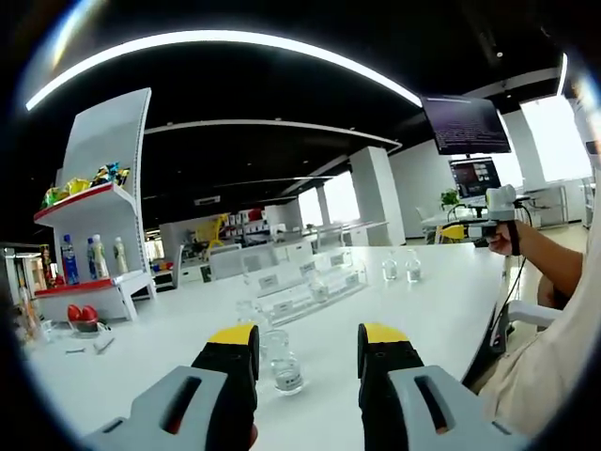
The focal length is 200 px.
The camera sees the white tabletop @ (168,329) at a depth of 43 cm.
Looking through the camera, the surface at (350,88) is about 245 cm away.
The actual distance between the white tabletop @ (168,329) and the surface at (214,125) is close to 308 cm.
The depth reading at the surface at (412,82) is 211 cm.
